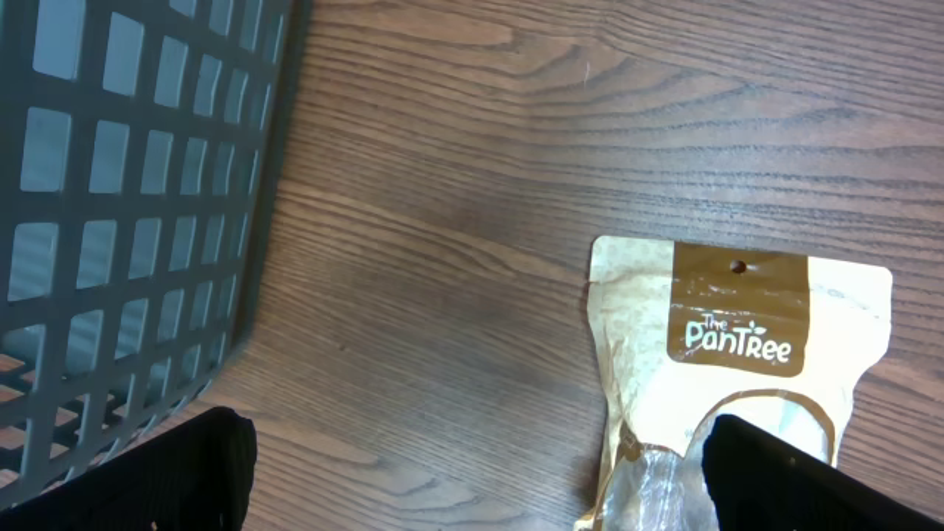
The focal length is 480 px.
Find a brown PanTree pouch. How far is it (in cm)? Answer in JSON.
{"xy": [742, 332], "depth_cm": 24.6}
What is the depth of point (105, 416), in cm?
20.4
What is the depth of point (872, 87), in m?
0.24
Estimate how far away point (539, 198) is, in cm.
28.4
